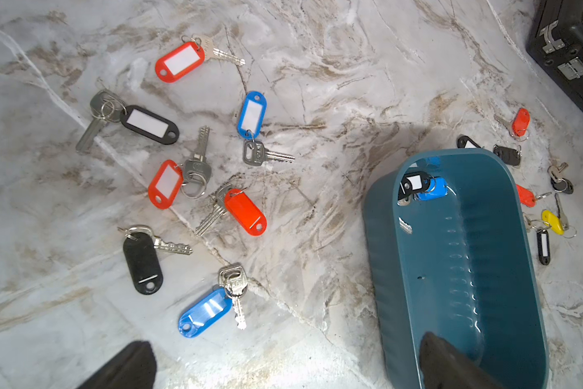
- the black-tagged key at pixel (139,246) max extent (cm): 4.9
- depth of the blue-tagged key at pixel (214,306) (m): 0.241
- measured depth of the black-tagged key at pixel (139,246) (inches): 8.9
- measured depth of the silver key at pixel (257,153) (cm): 27.1
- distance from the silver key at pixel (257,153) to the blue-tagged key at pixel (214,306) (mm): 136
